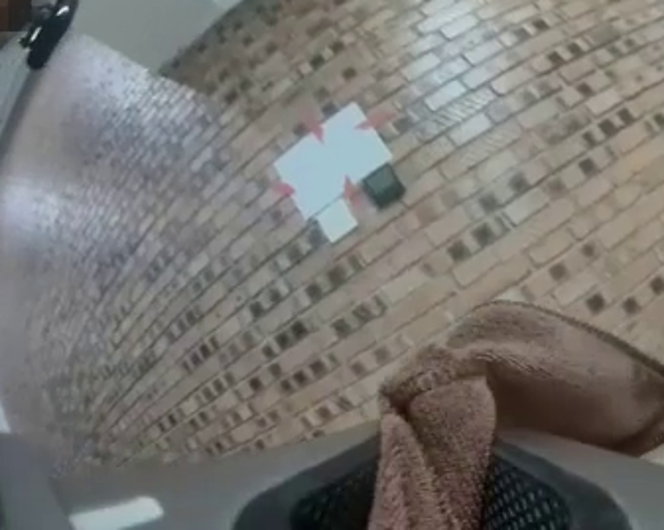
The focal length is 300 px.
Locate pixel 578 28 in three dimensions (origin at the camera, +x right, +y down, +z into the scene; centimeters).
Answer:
(63.2, -71.5, 52.5)

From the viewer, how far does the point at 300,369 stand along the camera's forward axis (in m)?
0.877

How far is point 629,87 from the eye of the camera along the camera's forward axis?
467 millimetres

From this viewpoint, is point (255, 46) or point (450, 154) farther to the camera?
point (255, 46)

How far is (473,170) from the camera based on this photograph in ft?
2.176

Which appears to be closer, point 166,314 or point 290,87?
point 290,87

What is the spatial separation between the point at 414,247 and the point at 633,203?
0.588m

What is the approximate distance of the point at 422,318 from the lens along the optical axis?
719 millimetres

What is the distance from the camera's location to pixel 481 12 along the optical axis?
650 mm

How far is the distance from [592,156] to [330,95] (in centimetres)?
75.1

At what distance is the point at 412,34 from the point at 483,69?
0.247 meters

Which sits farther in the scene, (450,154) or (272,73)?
(272,73)

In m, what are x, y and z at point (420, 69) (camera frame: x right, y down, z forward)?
(0.211, -0.549, 0.727)

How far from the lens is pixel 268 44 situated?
3.138 ft

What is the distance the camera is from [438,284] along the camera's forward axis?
0.701m

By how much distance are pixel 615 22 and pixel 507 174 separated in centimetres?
65.0

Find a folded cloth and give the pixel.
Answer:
(536, 363)

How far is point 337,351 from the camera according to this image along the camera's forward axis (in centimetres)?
82.3
